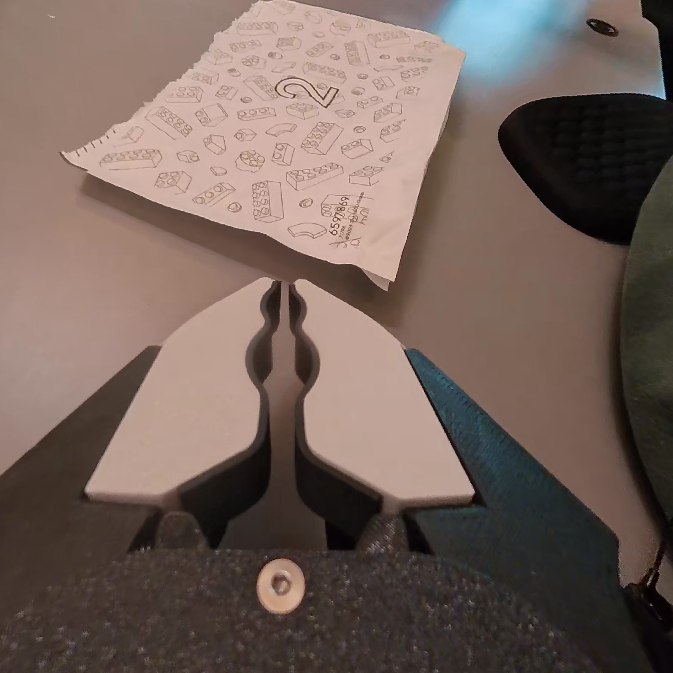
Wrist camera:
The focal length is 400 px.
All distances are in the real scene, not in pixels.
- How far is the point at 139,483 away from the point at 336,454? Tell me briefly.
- Just about 33 mm.
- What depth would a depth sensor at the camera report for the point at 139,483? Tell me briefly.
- 62 mm, roughly.
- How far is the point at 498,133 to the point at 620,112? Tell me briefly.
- Roughly 99 mm.
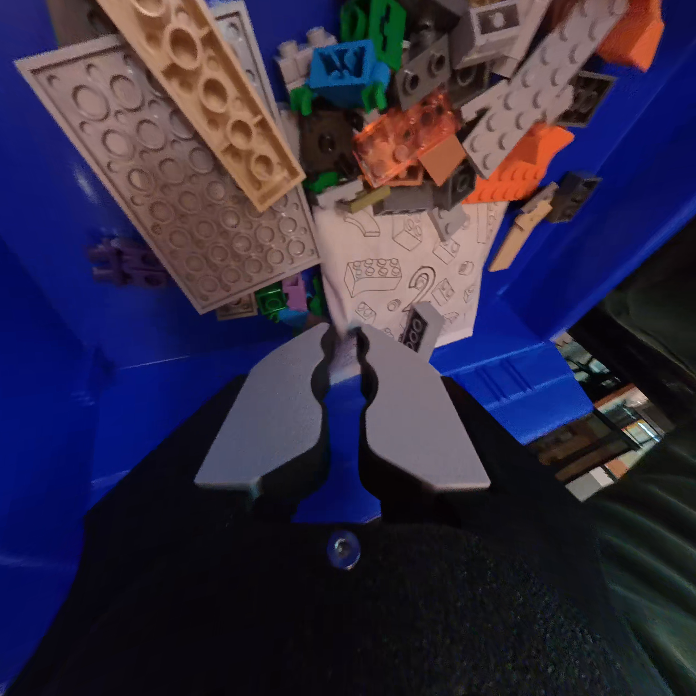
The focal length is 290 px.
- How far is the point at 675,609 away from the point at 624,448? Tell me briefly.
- Just about 1677 mm.
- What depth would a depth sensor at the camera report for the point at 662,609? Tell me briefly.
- 192 mm, roughly.
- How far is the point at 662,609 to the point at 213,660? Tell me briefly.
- Roughly 303 mm.
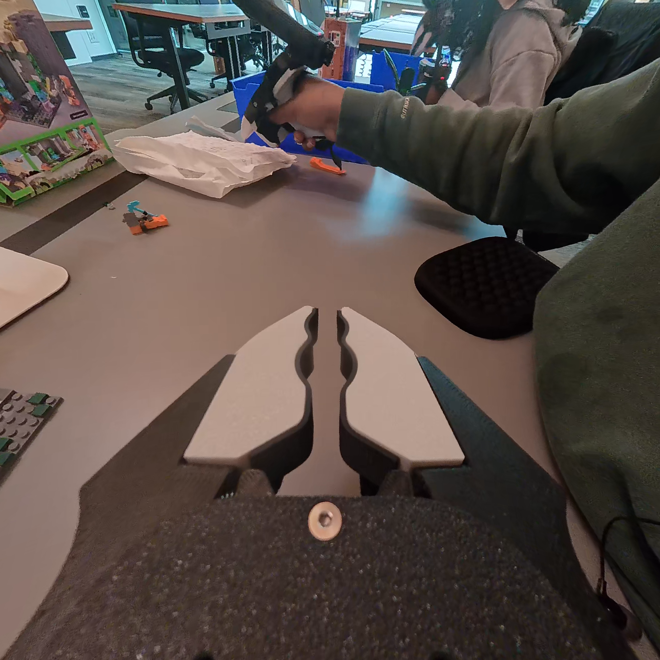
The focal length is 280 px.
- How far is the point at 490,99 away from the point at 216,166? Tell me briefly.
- Just about 826 mm.
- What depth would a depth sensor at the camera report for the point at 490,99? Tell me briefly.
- 779 mm, roughly.
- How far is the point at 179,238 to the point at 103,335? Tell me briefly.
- Roughly 159 mm.
